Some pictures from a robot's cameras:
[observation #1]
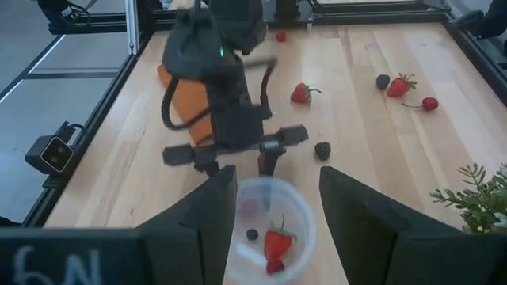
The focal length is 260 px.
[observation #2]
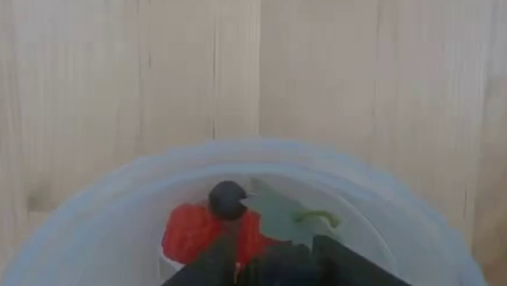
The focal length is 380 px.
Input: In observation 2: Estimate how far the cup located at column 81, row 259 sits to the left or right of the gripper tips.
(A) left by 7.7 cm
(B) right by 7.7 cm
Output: A
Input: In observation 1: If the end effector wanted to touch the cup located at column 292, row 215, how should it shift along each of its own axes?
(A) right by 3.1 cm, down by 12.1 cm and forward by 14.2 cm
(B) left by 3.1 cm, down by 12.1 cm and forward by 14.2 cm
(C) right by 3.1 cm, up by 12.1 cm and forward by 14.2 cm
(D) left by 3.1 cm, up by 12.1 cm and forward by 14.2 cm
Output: A
